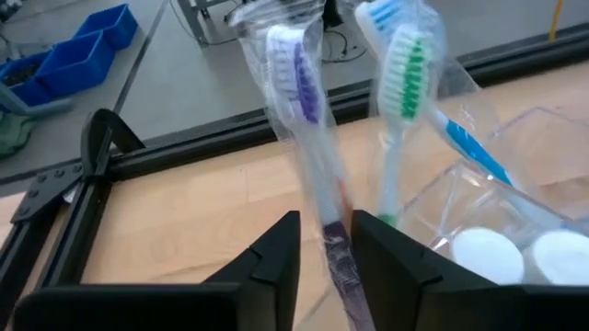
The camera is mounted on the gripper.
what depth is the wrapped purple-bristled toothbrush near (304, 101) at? Approximately 8.8 cm.
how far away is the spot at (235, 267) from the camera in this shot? Approximately 6.6 cm.
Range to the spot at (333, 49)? Approximately 192.8 cm.
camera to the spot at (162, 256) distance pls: Approximately 23.7 cm.
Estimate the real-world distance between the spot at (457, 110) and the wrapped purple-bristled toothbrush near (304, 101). Approximately 22.7 cm.
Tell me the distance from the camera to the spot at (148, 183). Approximately 29.4 cm.
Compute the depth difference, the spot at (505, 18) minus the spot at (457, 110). Approximately 146.1 cm.
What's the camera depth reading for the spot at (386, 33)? Approximately 9.4 cm.
